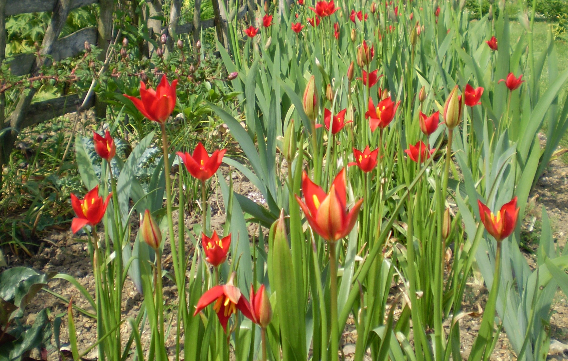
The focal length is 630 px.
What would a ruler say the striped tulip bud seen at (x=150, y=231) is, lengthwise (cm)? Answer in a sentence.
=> Measured along its longest side, the striped tulip bud seen at (x=150, y=231) is about 4.8 cm.
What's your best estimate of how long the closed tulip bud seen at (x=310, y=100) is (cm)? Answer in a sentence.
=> At full length, the closed tulip bud seen at (x=310, y=100) measures close to 5.9 cm.
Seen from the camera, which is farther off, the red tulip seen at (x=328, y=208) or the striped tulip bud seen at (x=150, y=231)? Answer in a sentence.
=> Of the red tulip seen at (x=328, y=208) and the striped tulip bud seen at (x=150, y=231), the camera is farther from the striped tulip bud.
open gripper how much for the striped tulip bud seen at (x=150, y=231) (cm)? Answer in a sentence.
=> Edge to edge, the striped tulip bud seen at (x=150, y=231) spans 2.4 cm.
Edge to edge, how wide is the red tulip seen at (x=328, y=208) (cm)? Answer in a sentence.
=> To grasp the red tulip seen at (x=328, y=208), the gripper must open about 5.6 cm.
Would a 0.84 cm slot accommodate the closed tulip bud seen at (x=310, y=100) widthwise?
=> No.
